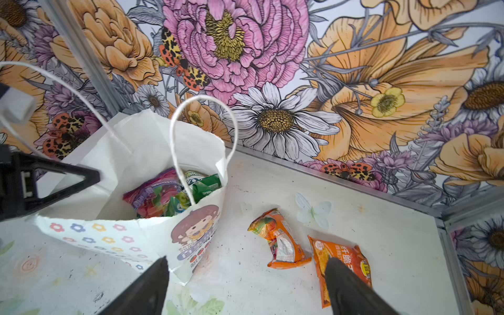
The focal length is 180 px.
The gripper backs away from the purple-pink snack seen at column 153, row 194 by moving to the right.
The correct sideways move for the gripper to avoid the bag seen at column 122, row 237 is to the right.
Along the camera's depth axis, the bag seen at column 122, row 237 relative to the purple-pink snack seen at column 153, row 194 is closer.
